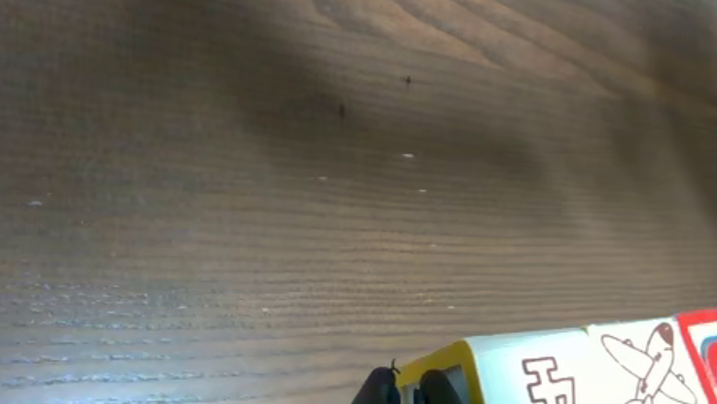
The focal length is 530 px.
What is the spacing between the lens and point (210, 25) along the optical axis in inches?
8.21

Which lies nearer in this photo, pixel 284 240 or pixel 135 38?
pixel 135 38

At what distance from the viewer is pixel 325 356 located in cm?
22.3

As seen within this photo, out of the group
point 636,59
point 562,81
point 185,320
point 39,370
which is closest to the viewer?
point 39,370

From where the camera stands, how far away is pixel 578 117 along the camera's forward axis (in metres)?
0.302

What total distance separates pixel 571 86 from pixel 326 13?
0.155 meters

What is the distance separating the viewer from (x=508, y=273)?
0.271m

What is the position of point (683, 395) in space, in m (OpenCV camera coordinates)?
(0.068, 0.040, 0.103)

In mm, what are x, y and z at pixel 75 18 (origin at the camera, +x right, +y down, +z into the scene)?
(-95, -62, 188)

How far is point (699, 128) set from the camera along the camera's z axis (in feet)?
1.183

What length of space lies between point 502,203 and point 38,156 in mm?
201

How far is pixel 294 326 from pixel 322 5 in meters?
0.136

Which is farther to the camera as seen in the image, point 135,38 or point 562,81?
point 562,81

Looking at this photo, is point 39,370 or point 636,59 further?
point 636,59

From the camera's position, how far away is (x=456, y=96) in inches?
10.28

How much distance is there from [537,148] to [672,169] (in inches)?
5.12

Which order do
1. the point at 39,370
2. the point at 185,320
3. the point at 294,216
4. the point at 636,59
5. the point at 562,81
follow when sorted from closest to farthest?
the point at 39,370 < the point at 185,320 < the point at 294,216 < the point at 562,81 < the point at 636,59

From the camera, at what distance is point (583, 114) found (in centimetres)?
30.3

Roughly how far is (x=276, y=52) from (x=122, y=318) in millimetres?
116

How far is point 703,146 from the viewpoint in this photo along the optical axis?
362 mm

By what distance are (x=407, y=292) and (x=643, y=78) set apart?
0.225 meters

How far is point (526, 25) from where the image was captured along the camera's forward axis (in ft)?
0.935

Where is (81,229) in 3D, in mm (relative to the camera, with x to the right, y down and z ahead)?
(-93, 9, 186)
